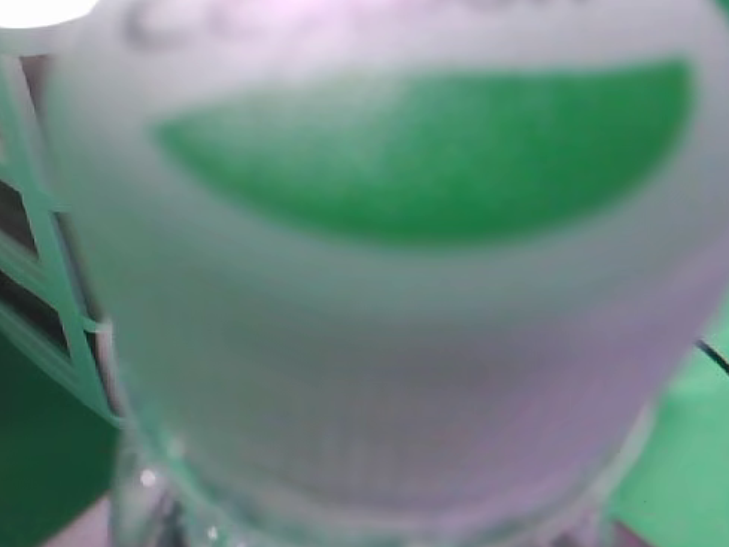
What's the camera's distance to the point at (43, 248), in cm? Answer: 46
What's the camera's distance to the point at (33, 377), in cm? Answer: 58
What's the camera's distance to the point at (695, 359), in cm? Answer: 60
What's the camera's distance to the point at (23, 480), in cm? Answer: 50
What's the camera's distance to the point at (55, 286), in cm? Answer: 48
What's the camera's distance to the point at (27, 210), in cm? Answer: 45
